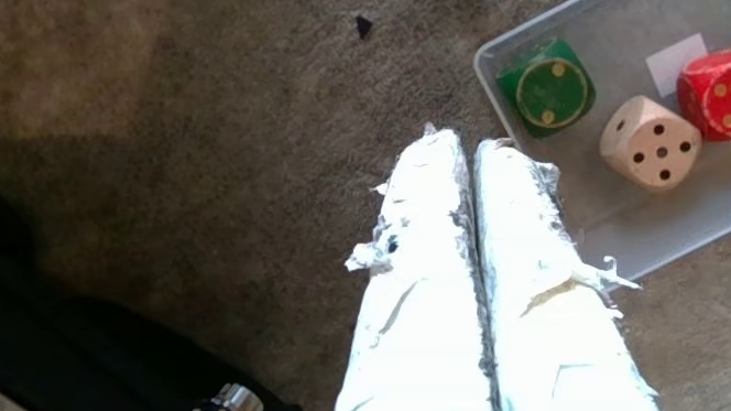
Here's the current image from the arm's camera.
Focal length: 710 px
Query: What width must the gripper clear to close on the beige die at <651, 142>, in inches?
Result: approx. 2.4 inches
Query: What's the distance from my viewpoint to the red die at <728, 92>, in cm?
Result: approx. 44.7 centimetres
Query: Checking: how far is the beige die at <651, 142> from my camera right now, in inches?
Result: approx. 17.9 inches
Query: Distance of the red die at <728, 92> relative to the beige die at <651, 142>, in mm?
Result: approx. 56 millimetres
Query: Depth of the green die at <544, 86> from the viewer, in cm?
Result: approx. 44.5 centimetres
